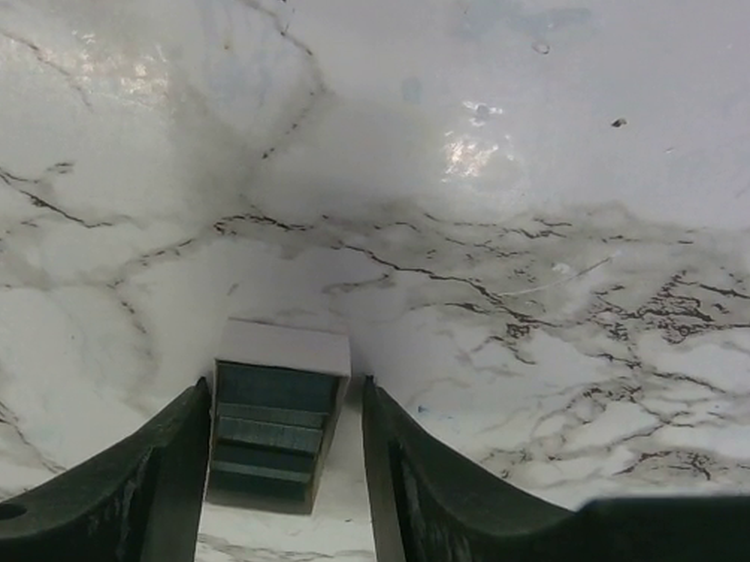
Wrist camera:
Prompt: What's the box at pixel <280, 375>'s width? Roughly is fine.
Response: 3 centimetres.

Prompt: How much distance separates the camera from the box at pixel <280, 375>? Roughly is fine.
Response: 13 centimetres.

